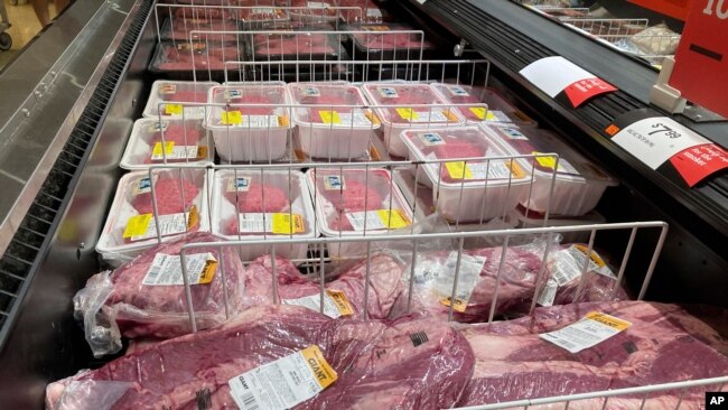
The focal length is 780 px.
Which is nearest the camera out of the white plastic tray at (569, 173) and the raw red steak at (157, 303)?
The raw red steak
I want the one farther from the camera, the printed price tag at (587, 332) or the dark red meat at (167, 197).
The dark red meat
